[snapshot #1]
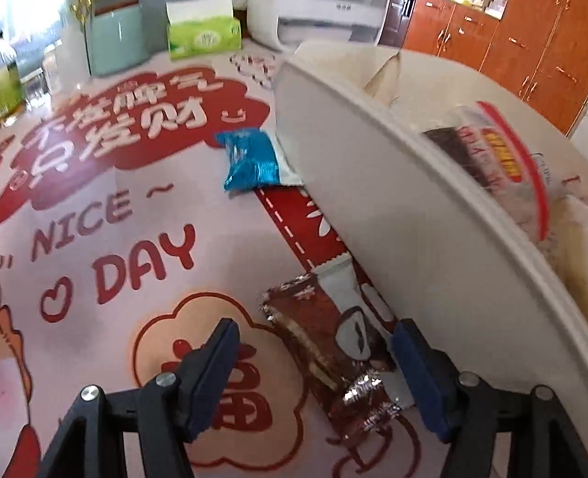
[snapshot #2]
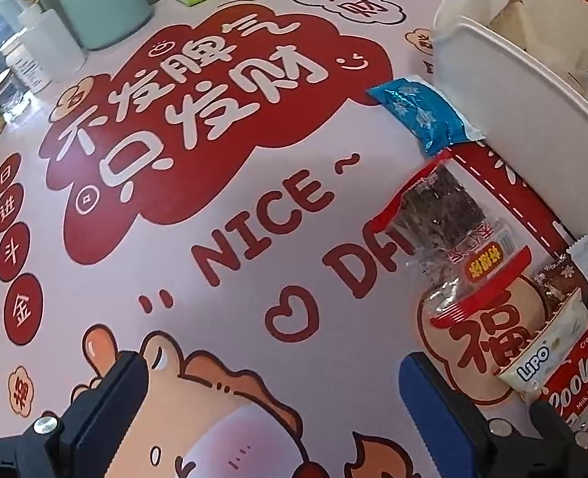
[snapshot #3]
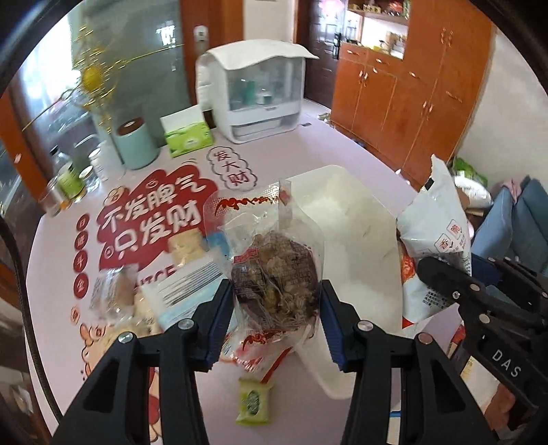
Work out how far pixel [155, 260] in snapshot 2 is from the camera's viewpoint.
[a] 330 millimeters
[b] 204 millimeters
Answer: [b]
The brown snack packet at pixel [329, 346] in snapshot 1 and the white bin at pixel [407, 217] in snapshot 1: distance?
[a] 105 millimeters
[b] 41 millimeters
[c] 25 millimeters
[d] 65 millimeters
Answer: [d]
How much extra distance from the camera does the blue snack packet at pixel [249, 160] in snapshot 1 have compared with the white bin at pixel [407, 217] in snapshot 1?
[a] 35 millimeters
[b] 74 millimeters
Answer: [b]
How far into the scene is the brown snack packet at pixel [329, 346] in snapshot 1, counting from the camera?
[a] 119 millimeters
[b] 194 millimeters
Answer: [a]
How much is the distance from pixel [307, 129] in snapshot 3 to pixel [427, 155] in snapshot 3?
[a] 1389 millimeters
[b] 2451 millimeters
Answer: [a]
